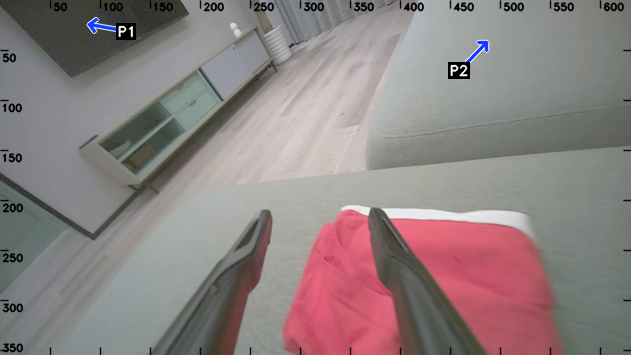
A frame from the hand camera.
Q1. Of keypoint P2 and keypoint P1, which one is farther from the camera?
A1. keypoint P1

